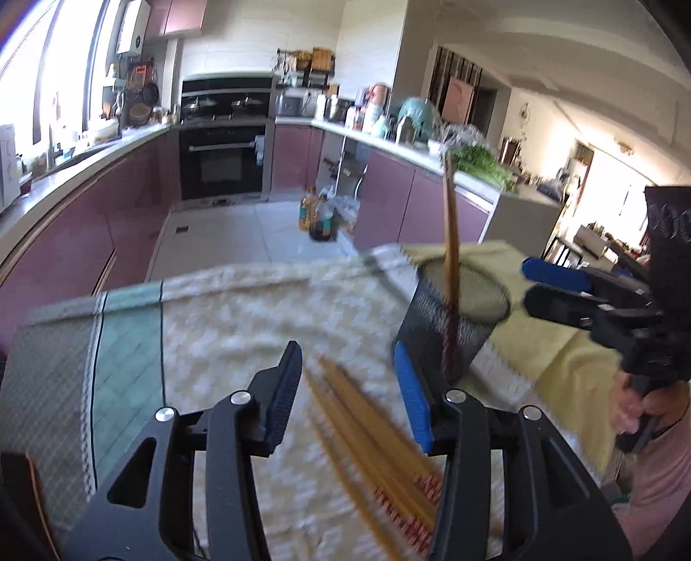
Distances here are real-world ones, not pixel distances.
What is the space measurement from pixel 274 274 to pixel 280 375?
0.242m

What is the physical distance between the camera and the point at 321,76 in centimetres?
215.8

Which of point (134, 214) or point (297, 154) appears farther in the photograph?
point (297, 154)

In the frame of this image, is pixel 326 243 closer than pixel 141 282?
No

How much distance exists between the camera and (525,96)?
3056 mm

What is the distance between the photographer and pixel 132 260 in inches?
37.71

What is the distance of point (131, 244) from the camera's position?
3.172 ft

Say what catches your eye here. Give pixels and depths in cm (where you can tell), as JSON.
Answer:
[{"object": "black mesh cup", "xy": [436, 328]}, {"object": "patterned cream cloth", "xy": [241, 319], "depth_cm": 25.9}]

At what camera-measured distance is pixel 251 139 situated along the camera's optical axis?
6.238 feet

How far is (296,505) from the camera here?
131 mm

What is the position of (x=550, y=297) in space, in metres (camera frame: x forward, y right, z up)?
(0.109, 0.106, -0.010)

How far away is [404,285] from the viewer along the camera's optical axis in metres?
0.359

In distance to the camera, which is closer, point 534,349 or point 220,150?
point 534,349

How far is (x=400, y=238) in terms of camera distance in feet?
3.941

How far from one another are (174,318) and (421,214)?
97.5cm

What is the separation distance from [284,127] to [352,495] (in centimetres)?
237.3

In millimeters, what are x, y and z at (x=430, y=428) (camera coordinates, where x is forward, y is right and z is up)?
(67, 24, -44)

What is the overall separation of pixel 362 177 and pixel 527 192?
3.342ft
